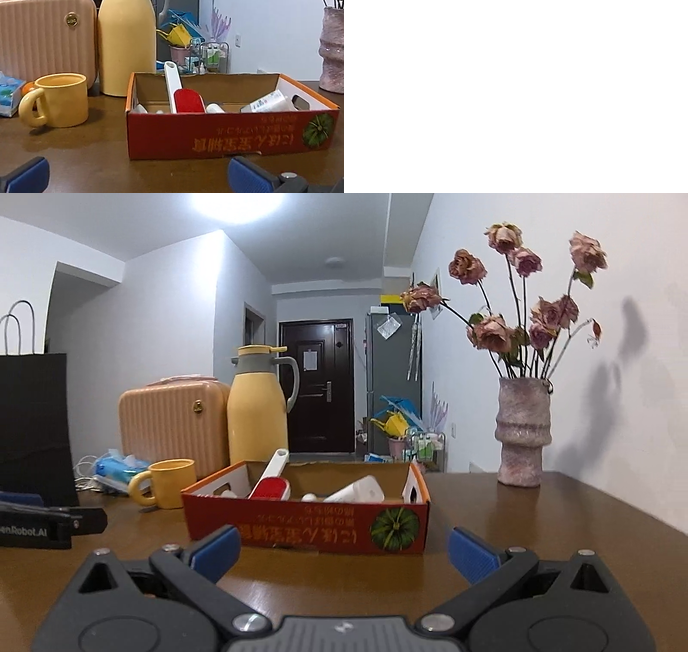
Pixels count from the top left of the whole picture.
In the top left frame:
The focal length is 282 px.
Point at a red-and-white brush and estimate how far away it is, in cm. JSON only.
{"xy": [184, 95], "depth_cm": 47.7}
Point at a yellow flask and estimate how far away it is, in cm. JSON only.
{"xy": [127, 31], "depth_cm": 61.3}
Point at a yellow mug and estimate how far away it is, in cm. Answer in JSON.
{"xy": [58, 99], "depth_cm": 46.5}
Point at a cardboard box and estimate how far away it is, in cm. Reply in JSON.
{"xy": [231, 130], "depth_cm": 36.1}
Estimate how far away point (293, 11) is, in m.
1.244
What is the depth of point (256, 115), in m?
0.353
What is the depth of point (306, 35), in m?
1.153
